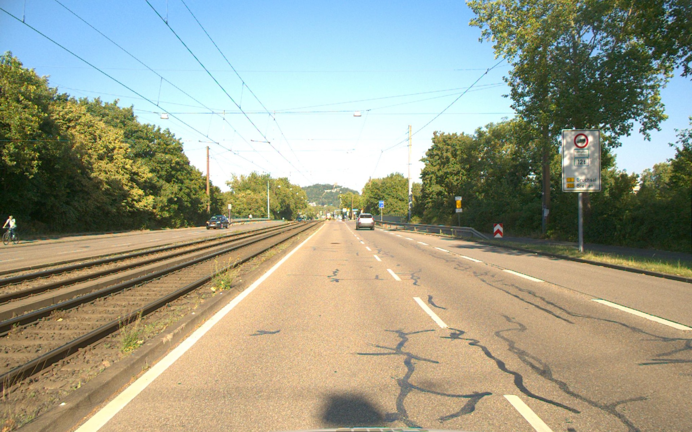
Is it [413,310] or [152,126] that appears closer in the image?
[413,310]

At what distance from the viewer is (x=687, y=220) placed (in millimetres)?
25016

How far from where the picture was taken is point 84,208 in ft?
166

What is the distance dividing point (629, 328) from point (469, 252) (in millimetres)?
16274

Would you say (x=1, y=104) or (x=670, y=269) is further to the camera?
(x=1, y=104)

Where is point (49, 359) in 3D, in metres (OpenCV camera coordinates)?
(-3.03, 1.41, 5.84)

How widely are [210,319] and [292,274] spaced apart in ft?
21.7

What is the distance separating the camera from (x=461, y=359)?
626 cm

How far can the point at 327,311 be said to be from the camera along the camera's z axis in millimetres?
9326

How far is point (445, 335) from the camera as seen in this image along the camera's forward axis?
760 centimetres

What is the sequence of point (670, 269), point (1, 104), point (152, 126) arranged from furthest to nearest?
point (152, 126) > point (1, 104) > point (670, 269)

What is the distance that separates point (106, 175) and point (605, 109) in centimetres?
4230

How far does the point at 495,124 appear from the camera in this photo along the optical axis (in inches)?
2183

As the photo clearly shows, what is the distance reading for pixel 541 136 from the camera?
3313 cm

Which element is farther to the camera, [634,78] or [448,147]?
[448,147]

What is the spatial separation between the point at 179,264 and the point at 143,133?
5475 cm

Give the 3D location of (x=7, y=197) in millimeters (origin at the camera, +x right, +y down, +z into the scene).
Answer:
(-24750, -1018, 41887)

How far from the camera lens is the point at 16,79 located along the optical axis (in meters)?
36.2

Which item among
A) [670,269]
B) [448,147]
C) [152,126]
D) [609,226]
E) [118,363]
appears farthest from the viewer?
[152,126]

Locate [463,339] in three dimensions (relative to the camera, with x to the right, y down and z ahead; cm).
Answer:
(141, 153, 733)

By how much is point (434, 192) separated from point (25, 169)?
4148 cm

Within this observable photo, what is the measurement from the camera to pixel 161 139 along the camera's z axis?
72.5 m

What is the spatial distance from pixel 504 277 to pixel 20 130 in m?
34.1
